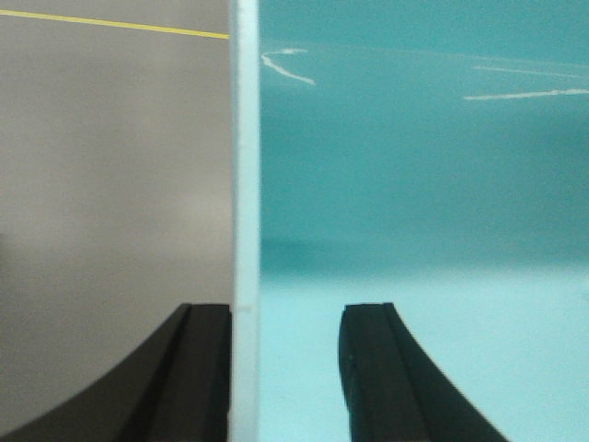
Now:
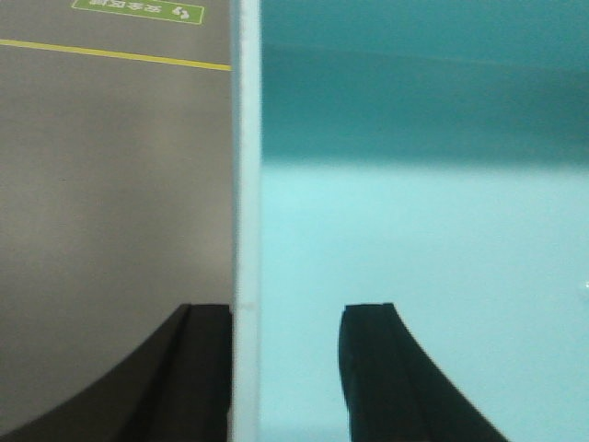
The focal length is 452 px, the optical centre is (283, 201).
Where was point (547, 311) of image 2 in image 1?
[545, 311]
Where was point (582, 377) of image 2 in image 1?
[579, 376]
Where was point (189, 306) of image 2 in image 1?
on the gripper
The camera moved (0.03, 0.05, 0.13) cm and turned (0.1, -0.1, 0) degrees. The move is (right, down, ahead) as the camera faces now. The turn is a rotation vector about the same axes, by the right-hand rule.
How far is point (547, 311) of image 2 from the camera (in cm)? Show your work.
Same point in image 1: (545, 311)
Lens distortion: small
With the camera's turn undone = (545, 311) rotated by (-0.1, 0.1, 0) degrees = (546, 312)
Parallax in x = 546 - 547 = -1 px, too small to triangulate
Depth ≈ 20.1 cm
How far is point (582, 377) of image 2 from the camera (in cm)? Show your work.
Same point in image 1: (579, 376)
Lens distortion: small
With the camera's turn undone = (579, 376) rotated by (-0.1, 0.1, 0) degrees = (580, 377)
Parallax in x = 580 - 582 = -2 px, too small to triangulate
Depth ≈ 19.8 cm
